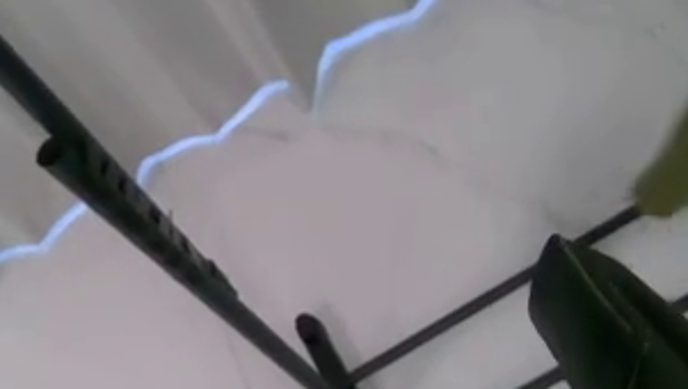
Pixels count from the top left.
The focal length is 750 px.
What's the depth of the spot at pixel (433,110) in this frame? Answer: Roughly 1332 mm.
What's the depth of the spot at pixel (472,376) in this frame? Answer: Roughly 1080 mm.
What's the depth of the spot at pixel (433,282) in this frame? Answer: Roughly 1171 mm.
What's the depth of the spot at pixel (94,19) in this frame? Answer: Roughly 1165 mm.
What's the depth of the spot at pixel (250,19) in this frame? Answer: Roughly 1274 mm.
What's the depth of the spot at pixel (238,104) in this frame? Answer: Roughly 1432 mm.
